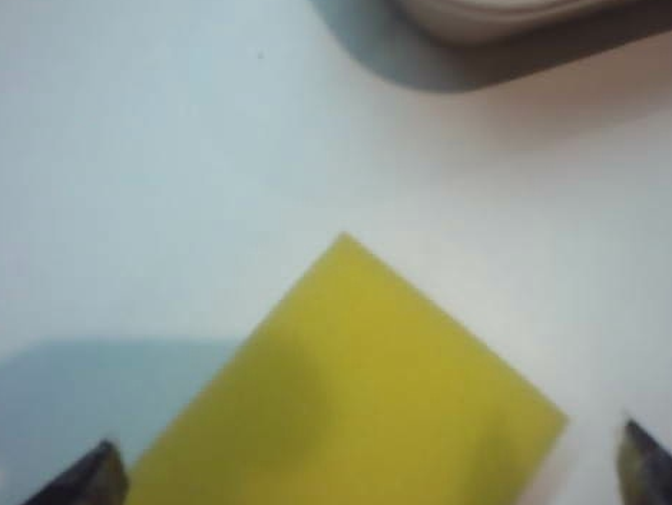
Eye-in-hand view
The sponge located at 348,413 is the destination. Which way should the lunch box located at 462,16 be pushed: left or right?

left

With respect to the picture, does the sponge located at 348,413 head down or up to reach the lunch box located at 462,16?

up

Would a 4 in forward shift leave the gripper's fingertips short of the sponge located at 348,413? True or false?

false

